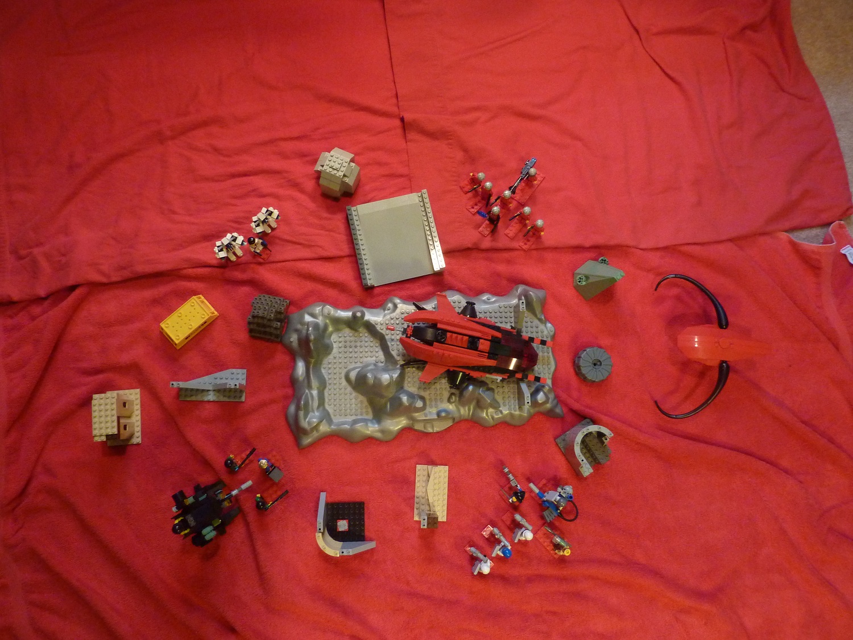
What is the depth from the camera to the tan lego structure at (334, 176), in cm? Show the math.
Edge pixels: (337, 147), (337, 198)
Actual span across the view ~ 7.9 cm
Span in the image = 198 - 147 = 51 px
Focal length ~ 620 px
Distance from the camera = focal length * actual span / span in the image = 620 * 7.9 / 51 = 96.0 cm
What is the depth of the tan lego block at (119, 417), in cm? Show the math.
Edge pixels: (116, 390), (116, 445)
Actual span across the view ~ 7.9 cm
Span in the image = 445 - 390 = 55 px
Distance from the camera = focal length * actual span / span in the image = 620 * 7.9 / 55 = 89.1 cm
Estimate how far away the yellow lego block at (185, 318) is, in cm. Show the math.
Edge pixels: (167, 338), (208, 303)
Actual span across the view ~ 8.2 cm
Span in the image = sqrt((208 - 167)**2 + (338 - 303)**2) = 54 px
Distance from the camera = focal length * actual span / span in the image = 620 * 8.2 / 54 = 94.1 cm
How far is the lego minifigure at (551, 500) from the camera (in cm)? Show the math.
Edge pixels: (529, 487), (572, 487)
Actual span across the view ~ 6.2 cm
Span in the image = 572 - 529 = 43 px
Distance from the camera = focal length * actual span / span in the image = 620 * 6.2 / 43 = 89.4 cm
